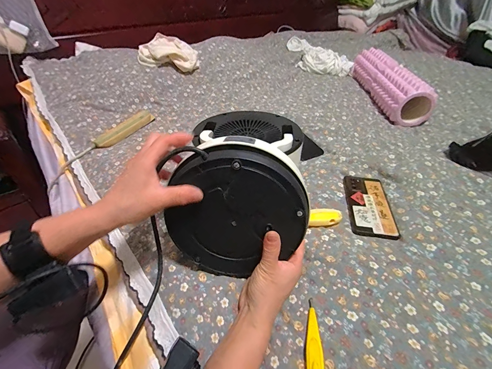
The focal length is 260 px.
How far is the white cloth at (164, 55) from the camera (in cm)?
91.2
